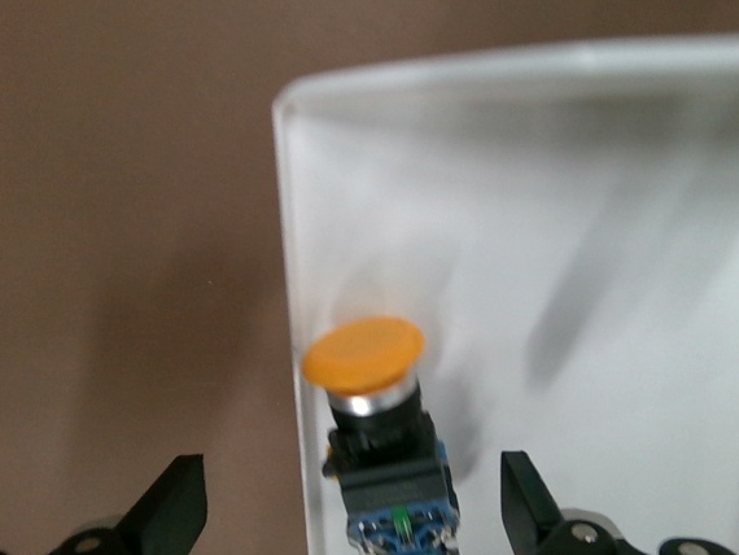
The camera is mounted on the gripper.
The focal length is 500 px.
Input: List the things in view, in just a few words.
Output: orange push button, white tray, brown surface, black gripper fingers
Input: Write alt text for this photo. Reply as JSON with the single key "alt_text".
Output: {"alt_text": "An orange mushroom-head push button in a white tray on a brown surface, seen between two black gripper fingers"}
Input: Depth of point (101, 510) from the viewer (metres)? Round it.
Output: 0.46
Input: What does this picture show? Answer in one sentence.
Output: A robot gripper's camera looks down at a push button with a rounded orange cap, near the edge of a white tray on a brown surface.
